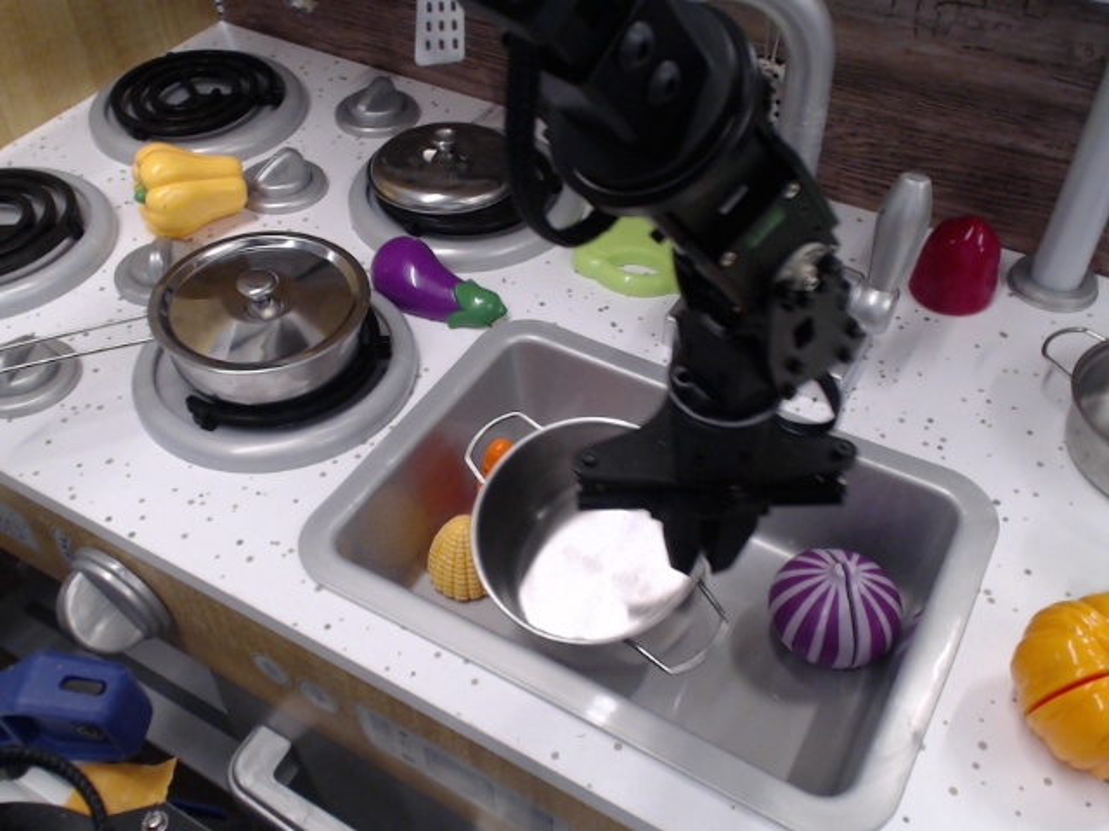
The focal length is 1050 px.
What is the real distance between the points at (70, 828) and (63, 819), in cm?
0.3
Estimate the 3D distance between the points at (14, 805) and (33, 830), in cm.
0.9
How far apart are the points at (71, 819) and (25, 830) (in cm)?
1.1
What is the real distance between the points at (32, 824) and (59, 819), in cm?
0.7
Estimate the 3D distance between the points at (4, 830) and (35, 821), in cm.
0.7
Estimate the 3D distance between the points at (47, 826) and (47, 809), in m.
0.005
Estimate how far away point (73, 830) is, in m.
0.26
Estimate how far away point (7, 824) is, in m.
0.26
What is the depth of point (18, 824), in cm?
26.2
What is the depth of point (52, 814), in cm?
26.4
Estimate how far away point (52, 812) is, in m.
0.26
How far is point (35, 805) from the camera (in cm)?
26.5
